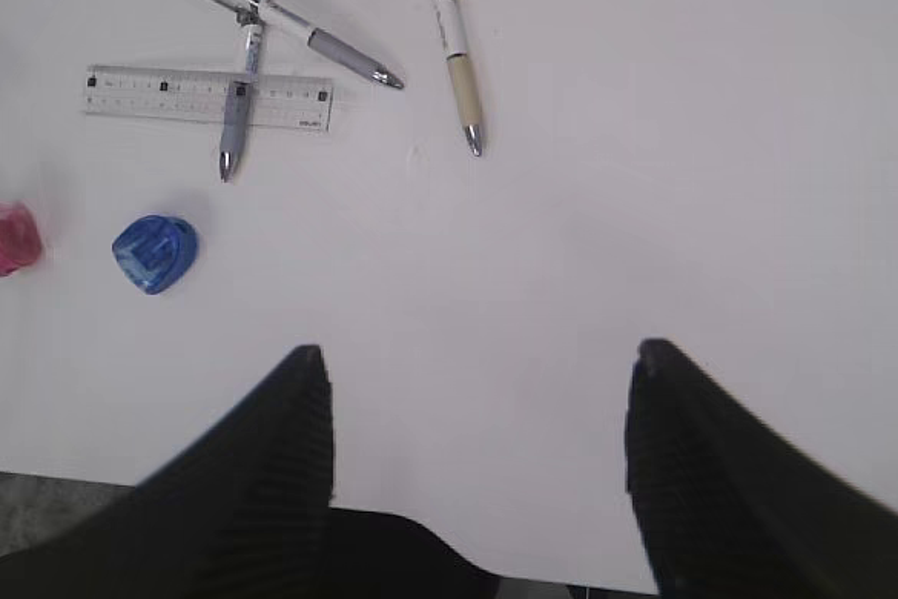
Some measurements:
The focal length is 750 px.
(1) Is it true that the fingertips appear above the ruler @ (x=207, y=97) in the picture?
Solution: no
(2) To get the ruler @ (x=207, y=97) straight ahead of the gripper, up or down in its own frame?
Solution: down
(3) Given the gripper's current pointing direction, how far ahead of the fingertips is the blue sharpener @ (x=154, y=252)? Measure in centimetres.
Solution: 27.3cm
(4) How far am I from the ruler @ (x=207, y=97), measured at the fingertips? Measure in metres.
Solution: 0.356m
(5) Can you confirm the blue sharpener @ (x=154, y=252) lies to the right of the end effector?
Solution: no
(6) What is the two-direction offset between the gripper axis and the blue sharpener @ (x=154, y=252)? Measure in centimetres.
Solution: 17.1cm to the left / 12.2cm down
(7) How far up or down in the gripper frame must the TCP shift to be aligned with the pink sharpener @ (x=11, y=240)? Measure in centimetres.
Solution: 12.0cm down
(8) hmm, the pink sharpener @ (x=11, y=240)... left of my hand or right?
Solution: left
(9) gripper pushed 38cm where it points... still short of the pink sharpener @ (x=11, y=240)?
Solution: no
